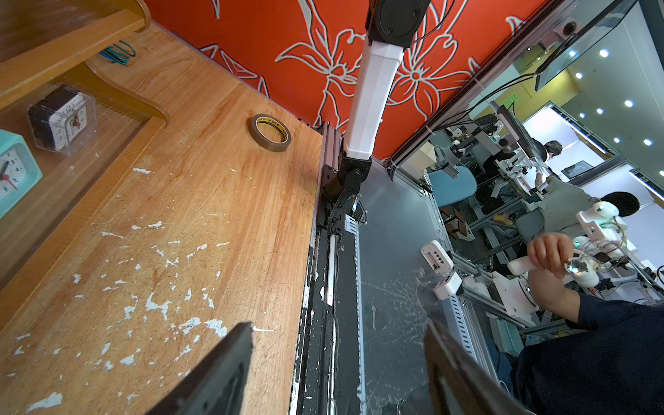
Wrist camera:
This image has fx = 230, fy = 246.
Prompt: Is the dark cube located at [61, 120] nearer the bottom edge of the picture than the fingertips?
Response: no

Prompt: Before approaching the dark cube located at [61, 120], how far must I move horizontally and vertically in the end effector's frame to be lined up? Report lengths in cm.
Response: left by 30.4 centimetres / up by 4.6 centimetres

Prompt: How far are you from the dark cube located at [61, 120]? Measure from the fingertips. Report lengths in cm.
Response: 36.9 centimetres

